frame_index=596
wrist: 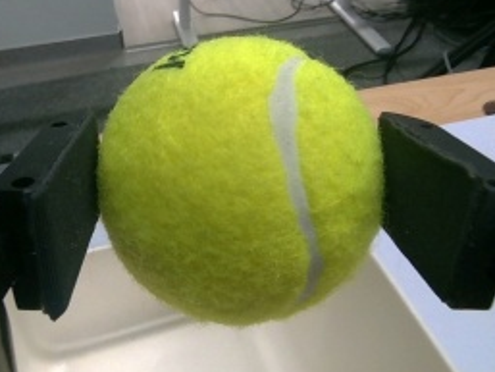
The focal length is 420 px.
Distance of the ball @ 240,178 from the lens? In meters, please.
0.07

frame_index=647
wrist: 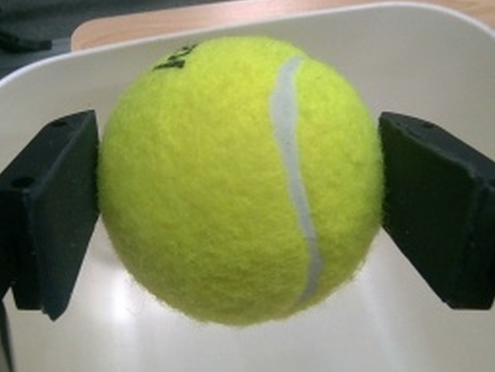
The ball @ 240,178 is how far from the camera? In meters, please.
0.07

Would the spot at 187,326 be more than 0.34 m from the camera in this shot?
No

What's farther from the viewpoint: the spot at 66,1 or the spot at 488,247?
spot at 66,1

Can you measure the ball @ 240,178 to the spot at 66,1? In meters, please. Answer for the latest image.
1.52

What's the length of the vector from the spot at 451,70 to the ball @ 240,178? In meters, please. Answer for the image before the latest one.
1.72

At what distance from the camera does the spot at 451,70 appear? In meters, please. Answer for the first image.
1.56

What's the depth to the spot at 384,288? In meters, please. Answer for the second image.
0.24

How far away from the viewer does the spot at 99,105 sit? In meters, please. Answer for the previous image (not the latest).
1.49

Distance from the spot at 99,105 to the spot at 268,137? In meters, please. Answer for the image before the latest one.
1.56

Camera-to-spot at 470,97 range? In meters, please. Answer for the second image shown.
0.16

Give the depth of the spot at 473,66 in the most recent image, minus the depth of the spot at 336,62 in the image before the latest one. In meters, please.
-1.63

